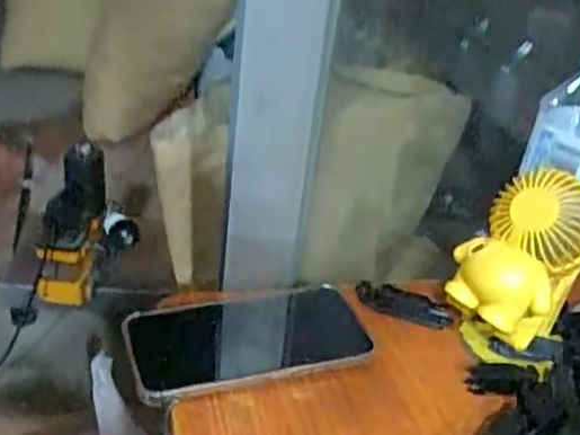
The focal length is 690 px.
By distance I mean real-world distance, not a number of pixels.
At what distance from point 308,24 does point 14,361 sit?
98.9 centimetres

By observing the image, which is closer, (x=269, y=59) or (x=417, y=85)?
(x=269, y=59)

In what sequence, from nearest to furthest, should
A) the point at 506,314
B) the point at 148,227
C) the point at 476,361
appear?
the point at 506,314
the point at 476,361
the point at 148,227

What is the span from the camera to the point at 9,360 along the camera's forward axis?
1285mm

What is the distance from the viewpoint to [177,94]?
1.902m

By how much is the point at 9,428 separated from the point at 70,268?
1.005 feet

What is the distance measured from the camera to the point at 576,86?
0.517 meters

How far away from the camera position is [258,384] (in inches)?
18.00

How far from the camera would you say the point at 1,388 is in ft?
4.122

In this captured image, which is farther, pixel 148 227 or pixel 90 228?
pixel 148 227

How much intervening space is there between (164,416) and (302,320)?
5.00 inches

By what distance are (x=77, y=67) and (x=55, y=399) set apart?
120.2 centimetres

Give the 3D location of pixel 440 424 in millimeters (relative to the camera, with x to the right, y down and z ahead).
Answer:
(98, 135, 454)

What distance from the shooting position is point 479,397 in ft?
1.569

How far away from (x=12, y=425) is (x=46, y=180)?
0.954 m

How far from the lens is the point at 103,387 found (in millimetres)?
950

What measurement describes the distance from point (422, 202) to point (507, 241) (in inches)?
15.10

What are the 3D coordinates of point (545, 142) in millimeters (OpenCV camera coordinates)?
(188, -55, 518)

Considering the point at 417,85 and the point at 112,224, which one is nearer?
the point at 417,85

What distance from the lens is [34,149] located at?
1996 millimetres

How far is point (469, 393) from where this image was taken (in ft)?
1.576

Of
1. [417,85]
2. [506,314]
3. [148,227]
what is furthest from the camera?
[148,227]

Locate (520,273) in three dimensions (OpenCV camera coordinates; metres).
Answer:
(0.148, 0.036, 0.449)
